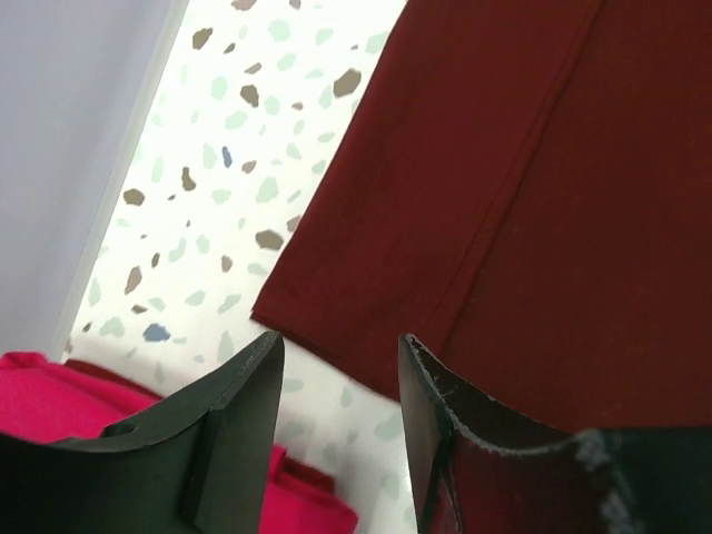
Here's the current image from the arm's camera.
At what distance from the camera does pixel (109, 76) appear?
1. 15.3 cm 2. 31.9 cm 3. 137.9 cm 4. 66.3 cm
2
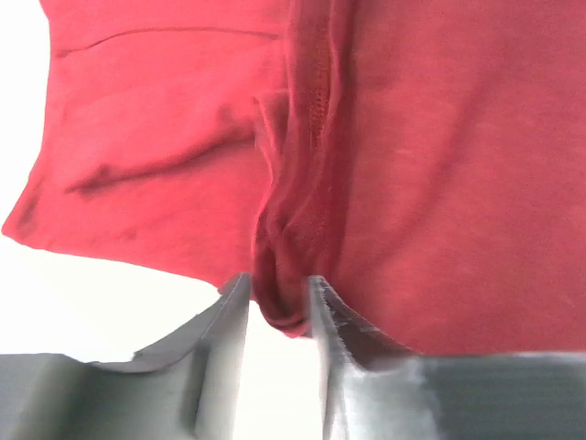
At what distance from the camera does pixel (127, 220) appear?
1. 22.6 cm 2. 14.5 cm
1
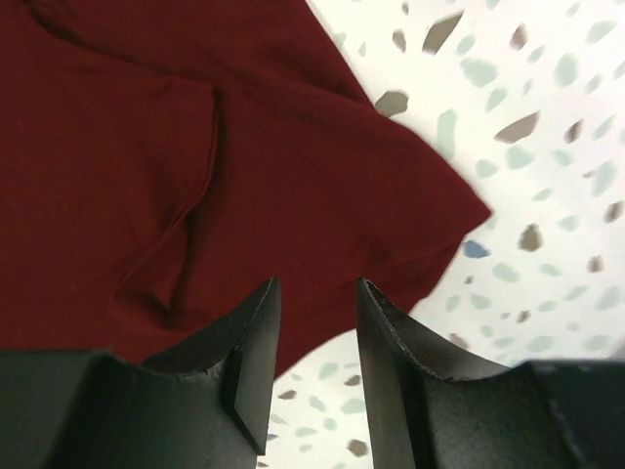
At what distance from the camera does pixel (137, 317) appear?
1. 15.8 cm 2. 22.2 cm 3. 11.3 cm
2
